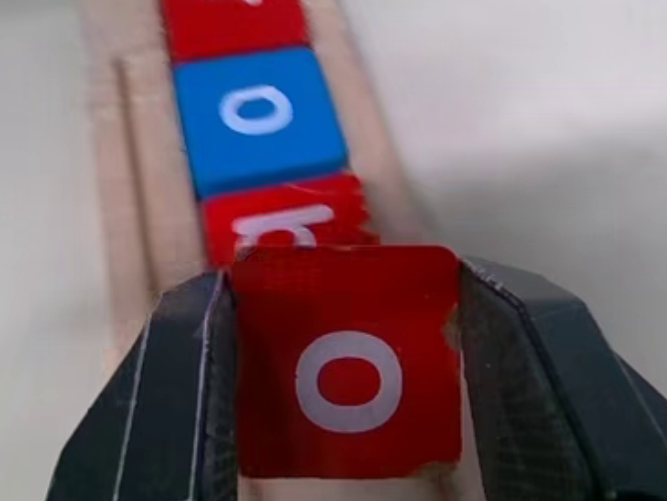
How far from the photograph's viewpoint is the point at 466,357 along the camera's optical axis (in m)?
0.10

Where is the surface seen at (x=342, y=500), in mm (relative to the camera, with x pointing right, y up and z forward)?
(1, -39, 112)

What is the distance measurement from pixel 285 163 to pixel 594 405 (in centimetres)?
8.7

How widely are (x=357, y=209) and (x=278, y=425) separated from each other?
4.8 cm

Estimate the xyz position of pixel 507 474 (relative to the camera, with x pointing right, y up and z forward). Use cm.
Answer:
(1.9, -2.5, 8.3)

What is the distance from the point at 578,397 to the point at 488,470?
1.08 inches

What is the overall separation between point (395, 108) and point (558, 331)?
96 mm

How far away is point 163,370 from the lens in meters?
0.07

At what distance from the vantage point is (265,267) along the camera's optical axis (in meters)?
0.10

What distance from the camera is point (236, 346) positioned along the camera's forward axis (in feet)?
0.34

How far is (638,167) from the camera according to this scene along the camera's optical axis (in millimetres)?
160

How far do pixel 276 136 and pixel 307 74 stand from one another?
0.02m

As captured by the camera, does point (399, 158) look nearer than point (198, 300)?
No

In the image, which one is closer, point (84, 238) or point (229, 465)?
point (229, 465)

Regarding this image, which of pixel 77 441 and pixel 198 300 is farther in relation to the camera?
pixel 198 300

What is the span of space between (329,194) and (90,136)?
55 mm

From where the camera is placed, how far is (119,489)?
6.1 cm

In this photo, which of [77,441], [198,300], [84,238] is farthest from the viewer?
[84,238]

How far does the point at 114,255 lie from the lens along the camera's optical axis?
0.450 ft

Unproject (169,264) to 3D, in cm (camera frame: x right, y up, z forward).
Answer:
(-3.2, -0.3, 13.6)

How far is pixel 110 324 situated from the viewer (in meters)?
0.13

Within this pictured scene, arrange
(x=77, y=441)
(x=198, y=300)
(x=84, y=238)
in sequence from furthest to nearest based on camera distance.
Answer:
1. (x=84, y=238)
2. (x=198, y=300)
3. (x=77, y=441)

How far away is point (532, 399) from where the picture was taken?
0.07m
